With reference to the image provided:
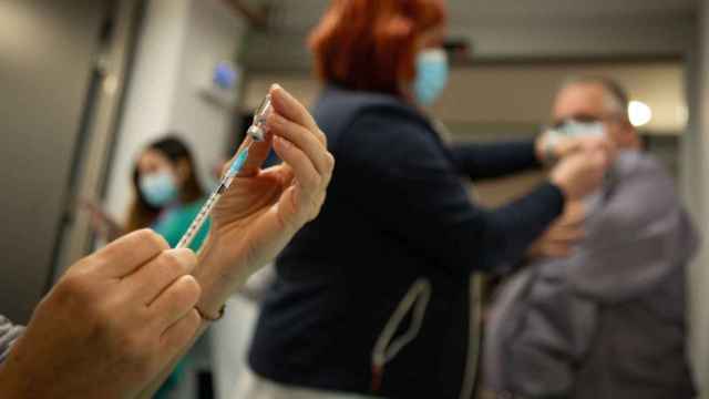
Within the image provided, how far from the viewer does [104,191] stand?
362 mm

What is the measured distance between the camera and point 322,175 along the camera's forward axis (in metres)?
0.33

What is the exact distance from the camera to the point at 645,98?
2172 mm

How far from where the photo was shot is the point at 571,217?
112 cm

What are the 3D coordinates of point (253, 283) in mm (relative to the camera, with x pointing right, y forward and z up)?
(-144, 850, -119)

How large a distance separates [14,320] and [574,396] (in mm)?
1172

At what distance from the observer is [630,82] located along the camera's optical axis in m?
2.21

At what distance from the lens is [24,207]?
276 mm

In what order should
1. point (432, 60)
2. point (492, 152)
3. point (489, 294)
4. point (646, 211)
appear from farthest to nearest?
1. point (489, 294)
2. point (646, 211)
3. point (492, 152)
4. point (432, 60)

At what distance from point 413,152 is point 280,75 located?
9.4 inches

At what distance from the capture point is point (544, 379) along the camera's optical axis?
1.21m

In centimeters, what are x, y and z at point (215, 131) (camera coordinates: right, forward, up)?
(-18, 75, 9)

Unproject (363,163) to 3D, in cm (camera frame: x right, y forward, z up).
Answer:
(1, 55, 3)

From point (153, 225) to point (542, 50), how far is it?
2.08 metres

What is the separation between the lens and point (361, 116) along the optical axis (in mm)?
543

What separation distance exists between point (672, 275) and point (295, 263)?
95 centimetres

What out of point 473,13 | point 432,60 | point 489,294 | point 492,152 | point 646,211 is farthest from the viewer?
point 473,13

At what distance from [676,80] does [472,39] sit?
755 mm

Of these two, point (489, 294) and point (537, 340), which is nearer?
point (537, 340)

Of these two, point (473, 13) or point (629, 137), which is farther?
point (473, 13)

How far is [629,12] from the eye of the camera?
82.0 inches

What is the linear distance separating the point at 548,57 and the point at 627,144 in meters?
0.92

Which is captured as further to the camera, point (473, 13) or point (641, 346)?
point (473, 13)
